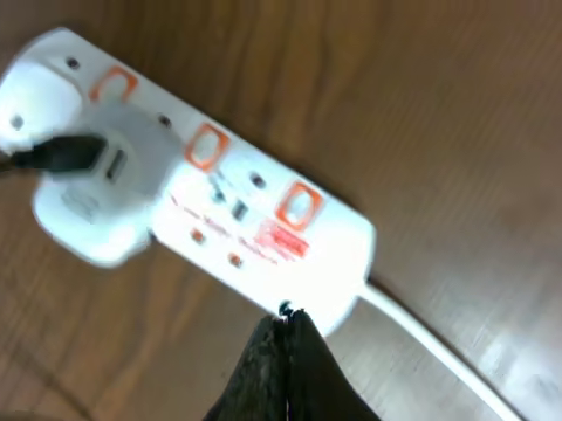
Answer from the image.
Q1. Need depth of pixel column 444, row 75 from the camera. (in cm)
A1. Pixel column 444, row 75 sits about 18.9 cm away.

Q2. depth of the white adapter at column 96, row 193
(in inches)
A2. About 5.9 in from the camera.

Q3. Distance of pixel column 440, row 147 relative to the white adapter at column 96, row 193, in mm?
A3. About 163 mm, straight-line.

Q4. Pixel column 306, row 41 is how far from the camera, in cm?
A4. That's 19.2 cm.

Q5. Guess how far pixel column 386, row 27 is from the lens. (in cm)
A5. Pixel column 386, row 27 sits about 18.8 cm away.

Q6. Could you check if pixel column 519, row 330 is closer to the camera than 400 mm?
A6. yes

